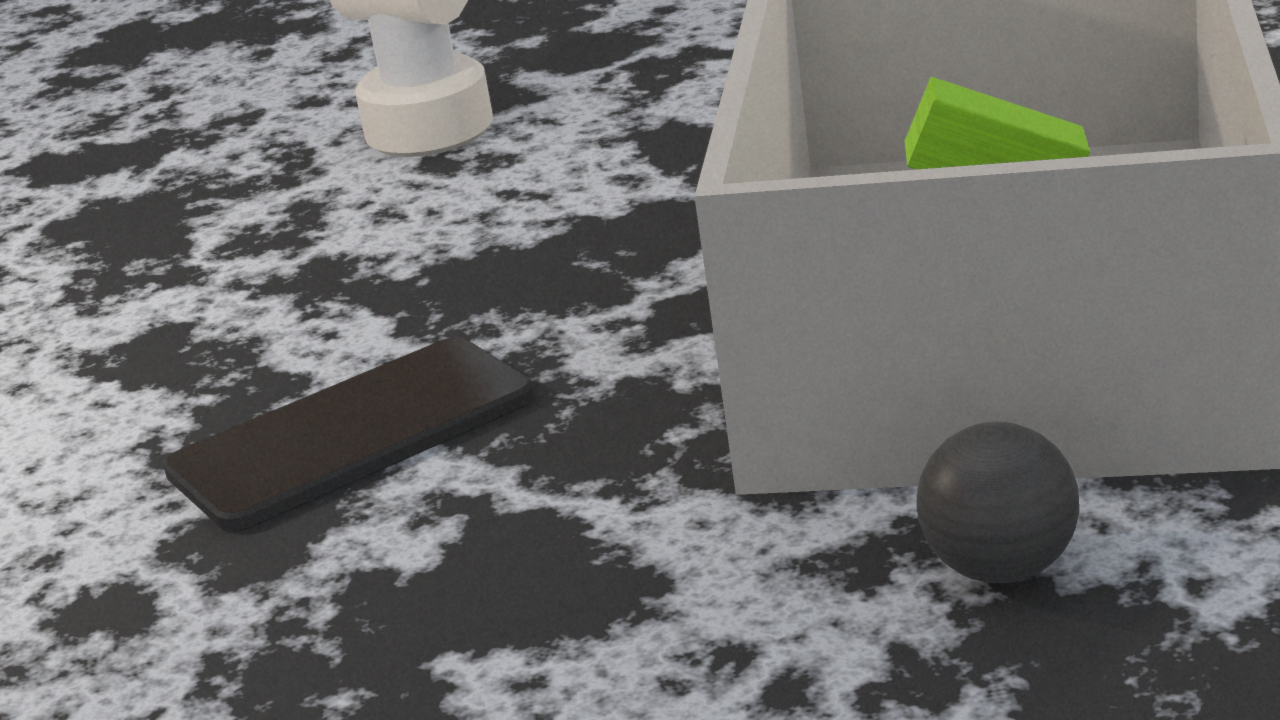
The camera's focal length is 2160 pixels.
Input: Tell me how far into the scene the surface at column 805, row 387 sits, measured from the camera.
Output: 0.767 m
Input: Which one is more in the foreground, the phone at column 345, row 432 or the ball at column 998, row 502?
Output: the ball
Input: Estimate the distance between the camera and the block at column 984, row 131.
Output: 0.775 m
Input: Please tell me the depth of the surface at column 995, row 245 as seen from the camera.
Output: 0.731 m
